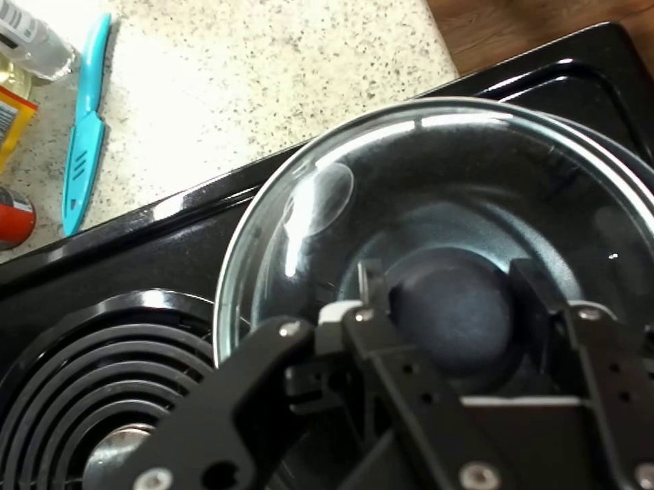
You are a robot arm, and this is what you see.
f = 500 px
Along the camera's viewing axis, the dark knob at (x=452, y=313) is 15.7 cm out.
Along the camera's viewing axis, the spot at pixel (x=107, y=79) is 44.9 cm out.
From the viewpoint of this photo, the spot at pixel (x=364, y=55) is 39.9 cm away.
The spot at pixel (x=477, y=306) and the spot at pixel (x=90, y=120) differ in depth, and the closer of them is the spot at pixel (x=477, y=306).
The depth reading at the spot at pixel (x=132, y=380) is 32.4 cm.
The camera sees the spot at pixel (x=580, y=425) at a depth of 8.9 cm.
